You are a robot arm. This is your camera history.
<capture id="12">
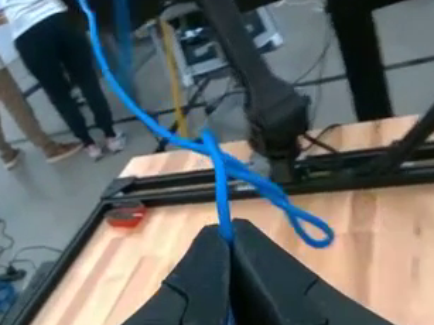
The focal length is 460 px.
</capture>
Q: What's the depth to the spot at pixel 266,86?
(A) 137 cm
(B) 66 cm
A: B
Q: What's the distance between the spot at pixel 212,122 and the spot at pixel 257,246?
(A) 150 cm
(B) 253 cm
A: B
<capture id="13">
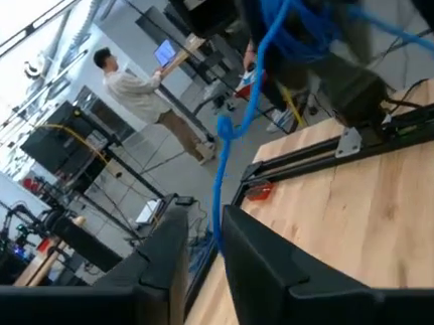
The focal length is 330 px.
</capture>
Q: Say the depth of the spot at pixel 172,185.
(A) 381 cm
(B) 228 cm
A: A
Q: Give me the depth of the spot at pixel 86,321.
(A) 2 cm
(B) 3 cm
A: B
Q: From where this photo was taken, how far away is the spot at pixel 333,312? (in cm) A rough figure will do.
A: 5 cm
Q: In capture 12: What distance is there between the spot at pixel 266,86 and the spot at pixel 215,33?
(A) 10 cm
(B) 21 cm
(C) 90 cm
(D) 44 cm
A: A
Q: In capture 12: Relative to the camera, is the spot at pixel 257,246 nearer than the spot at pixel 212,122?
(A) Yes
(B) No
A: A
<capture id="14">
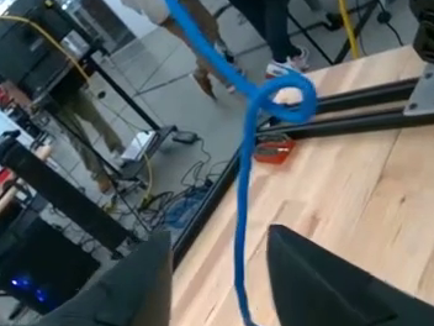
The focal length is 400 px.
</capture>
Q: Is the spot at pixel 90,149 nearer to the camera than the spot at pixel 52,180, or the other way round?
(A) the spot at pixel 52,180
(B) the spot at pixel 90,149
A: A
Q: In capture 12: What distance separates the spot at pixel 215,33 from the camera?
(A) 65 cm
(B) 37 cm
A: A
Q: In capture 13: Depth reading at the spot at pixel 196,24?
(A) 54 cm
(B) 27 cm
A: B
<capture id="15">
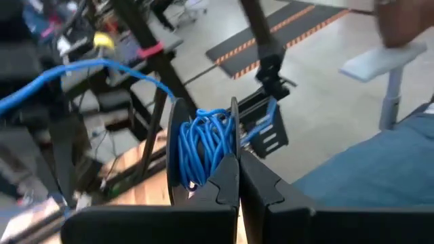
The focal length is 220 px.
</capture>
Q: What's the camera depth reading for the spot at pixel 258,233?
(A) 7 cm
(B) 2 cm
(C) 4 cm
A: A
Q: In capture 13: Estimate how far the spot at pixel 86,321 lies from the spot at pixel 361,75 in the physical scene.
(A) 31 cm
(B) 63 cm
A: B
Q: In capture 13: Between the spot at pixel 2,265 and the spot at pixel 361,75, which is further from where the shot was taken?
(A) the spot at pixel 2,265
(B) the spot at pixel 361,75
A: A
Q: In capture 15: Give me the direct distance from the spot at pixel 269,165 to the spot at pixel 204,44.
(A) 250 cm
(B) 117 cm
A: A
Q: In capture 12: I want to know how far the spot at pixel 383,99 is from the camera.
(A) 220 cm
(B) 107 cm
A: B
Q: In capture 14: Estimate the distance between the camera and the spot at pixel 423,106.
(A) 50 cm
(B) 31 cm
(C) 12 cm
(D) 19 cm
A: A
